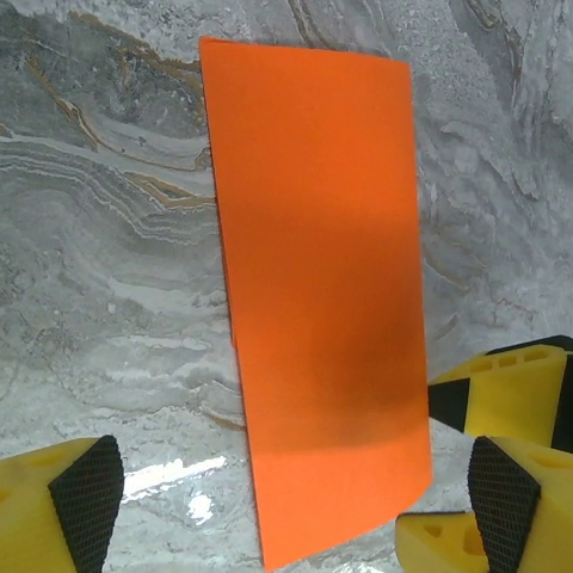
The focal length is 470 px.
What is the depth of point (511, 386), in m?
0.205
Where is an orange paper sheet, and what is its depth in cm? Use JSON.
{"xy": [313, 152], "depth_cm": 18.0}
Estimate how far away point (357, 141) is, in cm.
19.5
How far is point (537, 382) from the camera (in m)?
0.200
